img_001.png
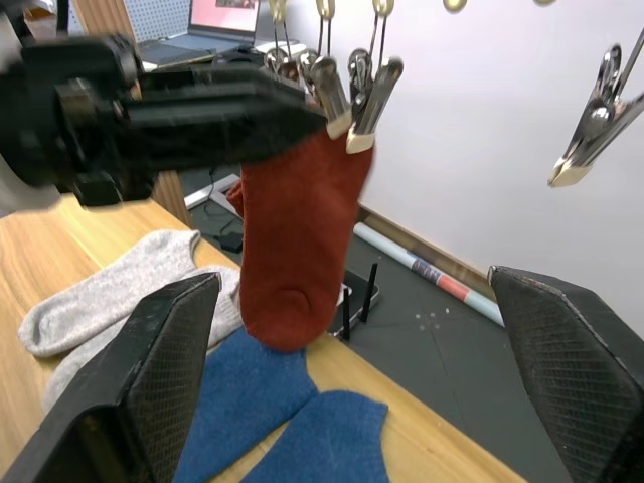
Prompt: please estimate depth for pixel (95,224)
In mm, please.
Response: I'd estimate 486 mm.

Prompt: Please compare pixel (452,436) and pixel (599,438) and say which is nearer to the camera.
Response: Should be pixel (599,438).

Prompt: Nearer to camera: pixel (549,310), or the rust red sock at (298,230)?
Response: Going with pixel (549,310).

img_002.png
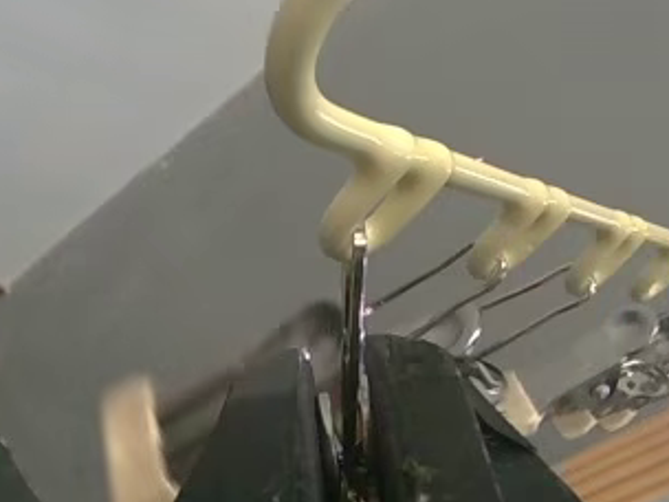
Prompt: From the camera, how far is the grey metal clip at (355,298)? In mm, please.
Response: It's about 103 mm away.

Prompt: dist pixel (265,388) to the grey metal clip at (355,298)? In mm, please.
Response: ~20 mm

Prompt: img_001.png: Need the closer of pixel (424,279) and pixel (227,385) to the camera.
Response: Closer: pixel (227,385)

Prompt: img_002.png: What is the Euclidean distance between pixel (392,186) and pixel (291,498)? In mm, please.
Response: About 40 mm.

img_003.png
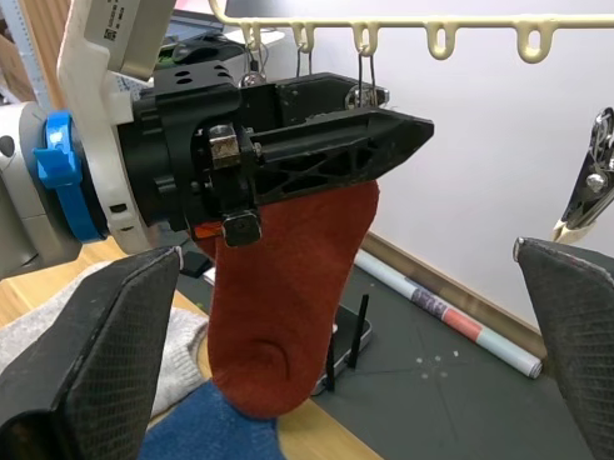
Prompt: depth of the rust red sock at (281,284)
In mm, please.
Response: Looks like 283 mm.

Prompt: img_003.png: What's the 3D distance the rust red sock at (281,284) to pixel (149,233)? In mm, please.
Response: Estimated: 121 mm.

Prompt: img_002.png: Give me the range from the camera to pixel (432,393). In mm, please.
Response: The depth is 81 mm.

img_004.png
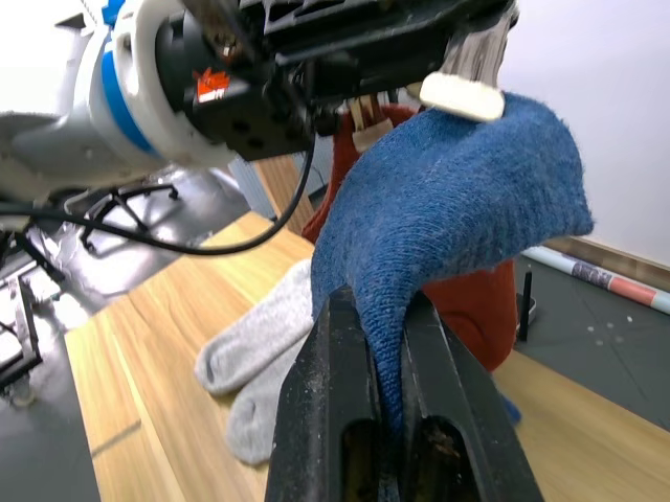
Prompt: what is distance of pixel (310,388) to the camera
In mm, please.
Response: 63 mm, roughly.

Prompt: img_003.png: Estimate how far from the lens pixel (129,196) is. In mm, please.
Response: 160 mm from the camera.

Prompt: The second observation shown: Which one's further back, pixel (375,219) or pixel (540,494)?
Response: That would be pixel (375,219).

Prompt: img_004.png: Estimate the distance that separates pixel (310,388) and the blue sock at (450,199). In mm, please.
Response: 46 mm or so.

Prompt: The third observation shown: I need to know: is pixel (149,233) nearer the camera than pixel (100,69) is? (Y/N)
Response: N

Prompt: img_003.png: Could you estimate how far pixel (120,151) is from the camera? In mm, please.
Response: About 158 mm.

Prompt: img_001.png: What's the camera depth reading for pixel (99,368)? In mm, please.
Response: About 62 mm from the camera.

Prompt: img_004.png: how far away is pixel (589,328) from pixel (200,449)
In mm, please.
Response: They're about 1007 mm apart.

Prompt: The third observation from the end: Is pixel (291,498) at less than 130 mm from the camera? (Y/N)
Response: Y

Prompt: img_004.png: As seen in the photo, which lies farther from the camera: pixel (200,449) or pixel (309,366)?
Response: The more distant is pixel (200,449).

